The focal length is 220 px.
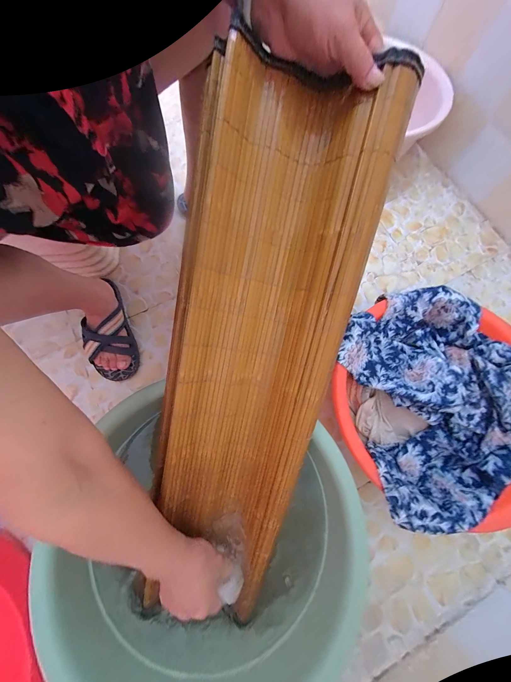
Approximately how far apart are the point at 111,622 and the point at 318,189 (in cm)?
66.0

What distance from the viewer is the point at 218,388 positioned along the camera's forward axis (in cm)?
32.3

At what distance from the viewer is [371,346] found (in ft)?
1.459

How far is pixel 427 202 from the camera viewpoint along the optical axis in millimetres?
650

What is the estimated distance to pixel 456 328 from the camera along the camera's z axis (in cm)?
43.5

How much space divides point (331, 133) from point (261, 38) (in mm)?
113

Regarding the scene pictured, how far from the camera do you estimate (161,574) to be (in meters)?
0.287

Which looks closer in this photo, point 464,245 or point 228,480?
point 228,480

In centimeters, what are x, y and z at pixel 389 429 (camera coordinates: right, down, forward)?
(27.3, 18.1, 45.7)

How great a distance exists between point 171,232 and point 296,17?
50.4 cm

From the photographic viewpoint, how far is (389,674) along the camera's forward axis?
387mm

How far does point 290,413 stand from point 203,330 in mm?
166

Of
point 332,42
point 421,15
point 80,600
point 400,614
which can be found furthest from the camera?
point 421,15

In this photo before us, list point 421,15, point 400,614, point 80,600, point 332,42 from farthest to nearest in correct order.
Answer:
point 421,15 → point 400,614 → point 80,600 → point 332,42

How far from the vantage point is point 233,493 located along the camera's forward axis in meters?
0.367

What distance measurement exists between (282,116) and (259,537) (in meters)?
0.569

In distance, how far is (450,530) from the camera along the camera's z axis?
1.092 feet

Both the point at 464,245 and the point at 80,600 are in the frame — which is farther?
the point at 464,245

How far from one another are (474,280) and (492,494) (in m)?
0.515

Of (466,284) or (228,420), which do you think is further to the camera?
(466,284)

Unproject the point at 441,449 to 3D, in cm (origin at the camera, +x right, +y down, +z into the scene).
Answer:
(34.4, 20.0, 41.3)

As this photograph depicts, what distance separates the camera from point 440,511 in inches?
13.43

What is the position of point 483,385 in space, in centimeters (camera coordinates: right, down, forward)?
(40.6, 7.9, 39.8)
